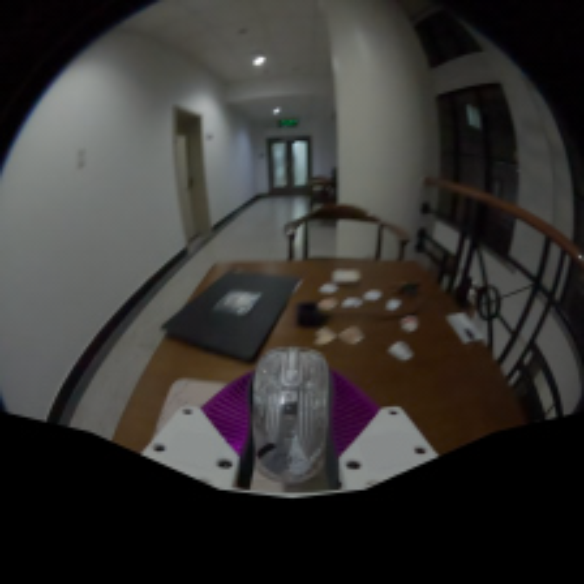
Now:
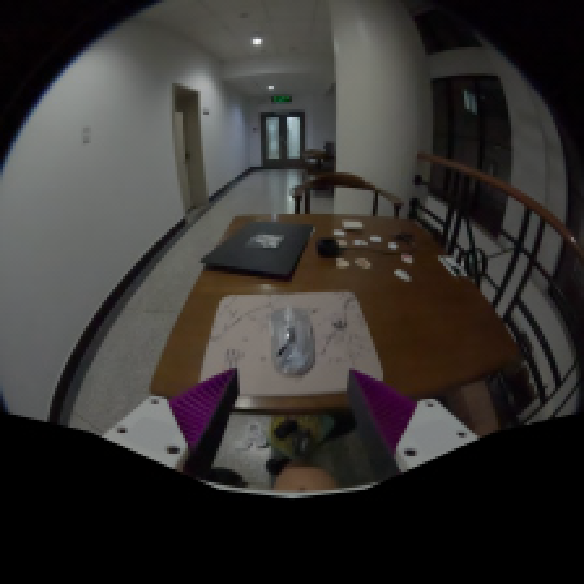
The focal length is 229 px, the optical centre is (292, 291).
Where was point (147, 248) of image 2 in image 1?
[145, 279]
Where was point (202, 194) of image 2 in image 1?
[205, 222]
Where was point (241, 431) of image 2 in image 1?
hidden
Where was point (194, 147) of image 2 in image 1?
[197, 173]
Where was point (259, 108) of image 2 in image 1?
[265, 132]
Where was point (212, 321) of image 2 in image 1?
[160, 412]
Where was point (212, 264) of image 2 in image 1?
[173, 333]
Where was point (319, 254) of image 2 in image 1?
[298, 322]
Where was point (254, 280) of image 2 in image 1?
[213, 359]
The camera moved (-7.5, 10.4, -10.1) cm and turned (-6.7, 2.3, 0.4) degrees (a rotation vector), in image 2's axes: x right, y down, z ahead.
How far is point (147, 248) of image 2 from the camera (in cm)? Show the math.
Same point in image 1: (145, 279)
Lens distortion: too large to triangulate
Depth ≈ 202.3 cm
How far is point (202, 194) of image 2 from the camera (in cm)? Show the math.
Same point in image 1: (205, 222)
Lens distortion: too large to triangulate
Depth ≈ 339.3 cm
